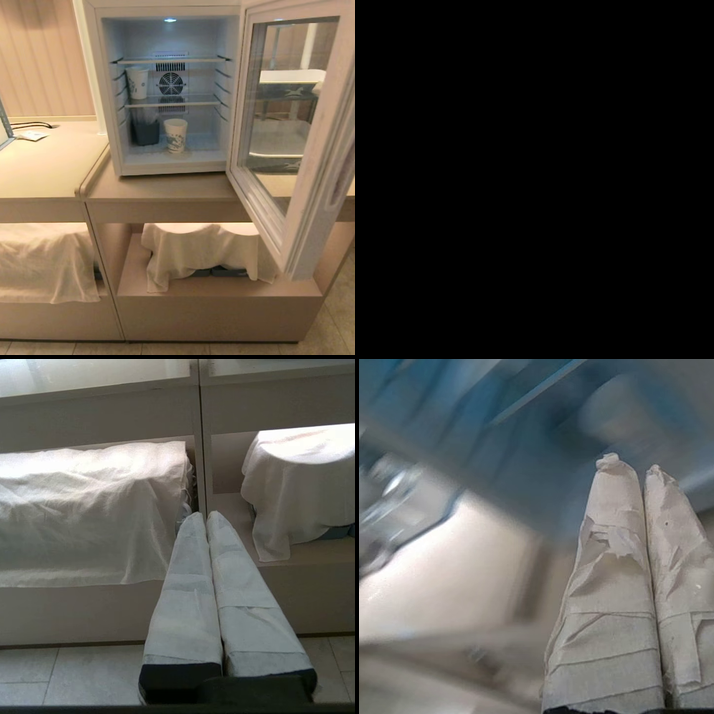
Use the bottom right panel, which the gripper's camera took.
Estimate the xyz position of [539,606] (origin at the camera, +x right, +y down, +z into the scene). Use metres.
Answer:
(0.006, 0.101, 0.689)

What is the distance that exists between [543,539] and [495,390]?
20.6 cm

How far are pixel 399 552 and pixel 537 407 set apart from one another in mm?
855

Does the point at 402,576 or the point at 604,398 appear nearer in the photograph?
the point at 604,398

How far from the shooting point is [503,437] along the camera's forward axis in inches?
24.23

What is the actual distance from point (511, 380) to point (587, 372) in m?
0.105

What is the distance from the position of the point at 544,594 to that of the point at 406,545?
0.747 m

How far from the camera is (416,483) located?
1.166 meters

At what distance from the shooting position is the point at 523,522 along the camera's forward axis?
60.7 centimetres

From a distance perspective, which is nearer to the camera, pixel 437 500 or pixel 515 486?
pixel 515 486

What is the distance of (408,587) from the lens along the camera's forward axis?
115.4 centimetres

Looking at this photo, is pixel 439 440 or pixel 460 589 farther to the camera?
pixel 460 589

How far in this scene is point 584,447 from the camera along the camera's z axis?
2.182 ft

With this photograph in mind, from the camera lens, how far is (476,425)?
59.3 centimetres

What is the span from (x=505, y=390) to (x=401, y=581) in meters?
0.733

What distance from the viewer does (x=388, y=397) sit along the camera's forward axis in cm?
53.0

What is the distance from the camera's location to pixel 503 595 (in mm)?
776

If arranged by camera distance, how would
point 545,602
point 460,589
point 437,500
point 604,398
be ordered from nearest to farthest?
1. point 604,398
2. point 545,602
3. point 460,589
4. point 437,500

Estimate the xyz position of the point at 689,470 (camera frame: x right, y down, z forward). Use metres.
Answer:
(0.166, -0.071, 0.487)

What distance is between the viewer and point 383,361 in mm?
535

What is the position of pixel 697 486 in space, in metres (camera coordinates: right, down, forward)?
(0.167, -0.051, 0.467)

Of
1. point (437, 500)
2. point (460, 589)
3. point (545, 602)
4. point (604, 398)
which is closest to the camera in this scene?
point (604, 398)

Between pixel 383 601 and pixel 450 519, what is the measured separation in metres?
0.284
